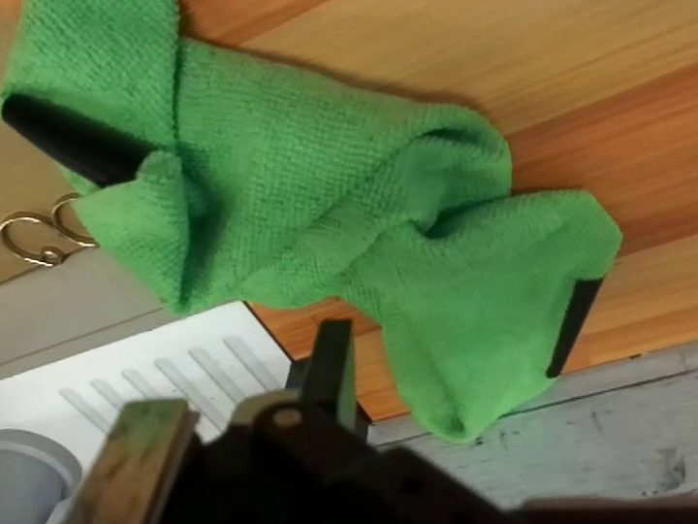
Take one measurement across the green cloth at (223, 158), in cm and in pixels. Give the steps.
Actual size ≈ 20.0 cm
Edge pixels: (12, 50), (575, 340)
Size in the image = √((575 − 12)² + (340 − 50)²) = 633 px
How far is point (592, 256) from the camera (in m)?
0.24
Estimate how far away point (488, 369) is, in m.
0.26
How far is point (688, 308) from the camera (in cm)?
25.9
